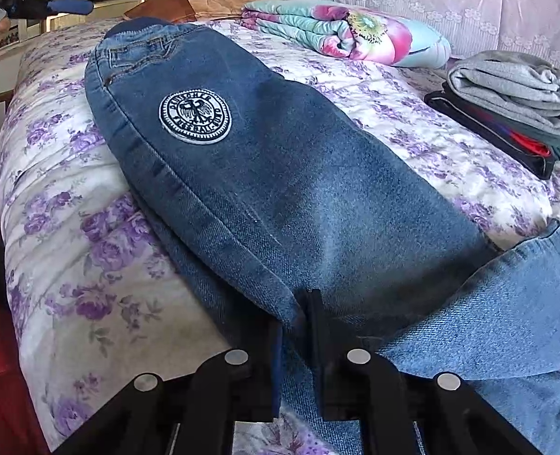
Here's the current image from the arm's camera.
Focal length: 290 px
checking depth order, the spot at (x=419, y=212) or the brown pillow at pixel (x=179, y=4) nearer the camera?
the spot at (x=419, y=212)

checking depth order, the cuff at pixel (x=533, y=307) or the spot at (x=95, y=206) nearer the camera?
the cuff at pixel (x=533, y=307)

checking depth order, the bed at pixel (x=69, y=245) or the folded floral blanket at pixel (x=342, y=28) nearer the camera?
the bed

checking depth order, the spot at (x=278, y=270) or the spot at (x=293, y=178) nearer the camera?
the spot at (x=278, y=270)

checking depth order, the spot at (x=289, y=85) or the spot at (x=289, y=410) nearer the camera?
the spot at (x=289, y=410)

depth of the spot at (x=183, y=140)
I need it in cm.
16.6 cm

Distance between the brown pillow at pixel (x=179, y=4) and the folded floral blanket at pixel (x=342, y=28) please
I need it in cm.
48.8 cm

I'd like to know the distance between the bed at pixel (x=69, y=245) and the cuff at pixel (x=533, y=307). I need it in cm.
23.8 cm

